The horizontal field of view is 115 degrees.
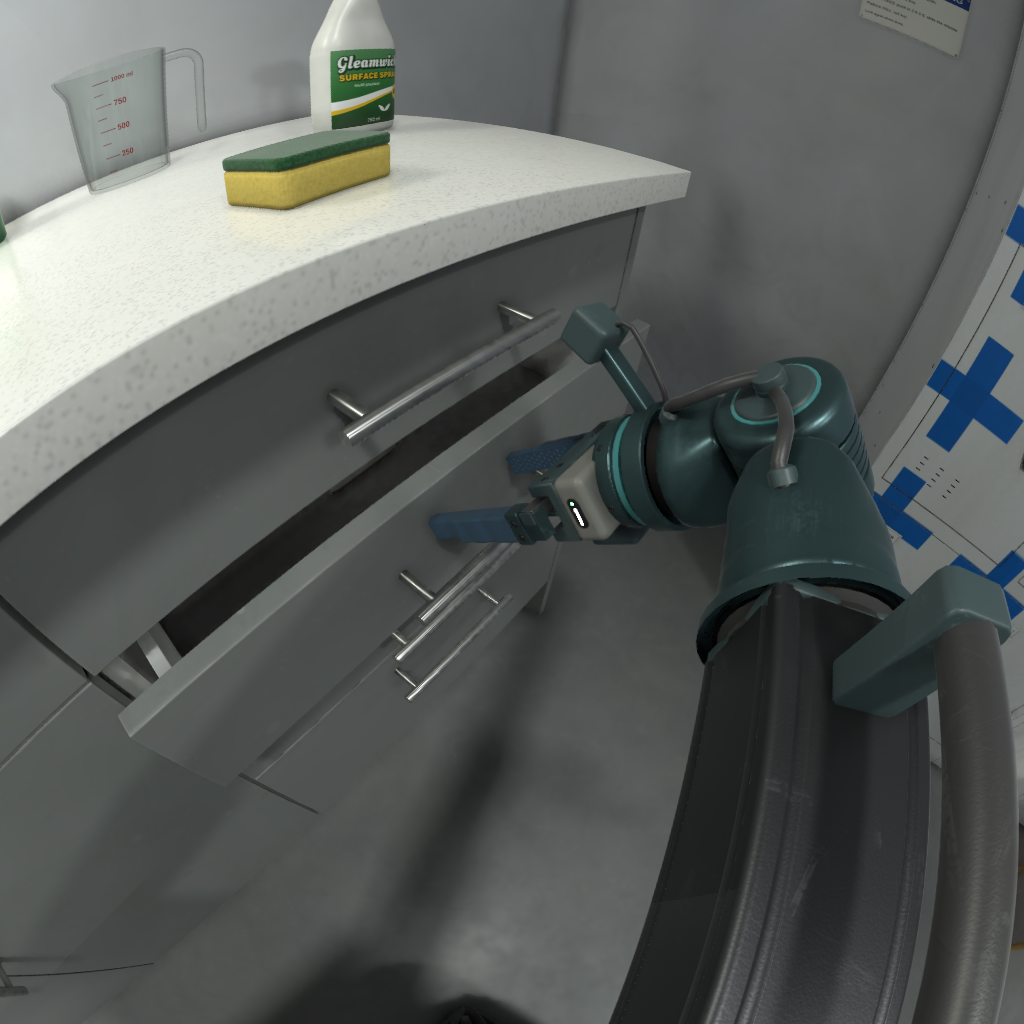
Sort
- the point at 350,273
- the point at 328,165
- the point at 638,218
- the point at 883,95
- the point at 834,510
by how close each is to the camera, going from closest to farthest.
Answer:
the point at 834,510
the point at 350,273
the point at 328,165
the point at 638,218
the point at 883,95

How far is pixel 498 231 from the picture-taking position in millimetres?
262

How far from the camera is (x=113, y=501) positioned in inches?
7.64

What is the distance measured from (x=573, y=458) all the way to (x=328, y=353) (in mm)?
153

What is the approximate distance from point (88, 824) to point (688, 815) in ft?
1.439

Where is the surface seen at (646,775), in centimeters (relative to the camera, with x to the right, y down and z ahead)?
(26.5, 52.0, 89.0)

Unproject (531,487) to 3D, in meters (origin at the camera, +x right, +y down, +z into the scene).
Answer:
(0.011, -0.014, 0.283)

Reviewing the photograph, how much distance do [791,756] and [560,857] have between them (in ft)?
2.937

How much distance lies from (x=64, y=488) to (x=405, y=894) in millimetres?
873

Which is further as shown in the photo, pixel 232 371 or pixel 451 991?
pixel 451 991

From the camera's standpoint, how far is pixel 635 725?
0.959 m

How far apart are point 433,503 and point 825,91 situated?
3.653 ft

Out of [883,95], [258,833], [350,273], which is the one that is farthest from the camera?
[883,95]

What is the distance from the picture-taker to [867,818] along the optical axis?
0.081 m

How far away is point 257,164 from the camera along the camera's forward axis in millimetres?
211

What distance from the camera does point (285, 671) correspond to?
0.314 m

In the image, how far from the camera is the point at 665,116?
88.2 centimetres

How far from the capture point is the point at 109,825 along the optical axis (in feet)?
0.891

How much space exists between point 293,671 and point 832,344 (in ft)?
3.982

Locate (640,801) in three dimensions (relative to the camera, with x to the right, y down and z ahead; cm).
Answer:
(24.8, 55.9, 85.4)

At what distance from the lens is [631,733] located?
947 millimetres

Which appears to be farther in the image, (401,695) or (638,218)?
(401,695)

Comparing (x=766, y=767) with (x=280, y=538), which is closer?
(x=766, y=767)
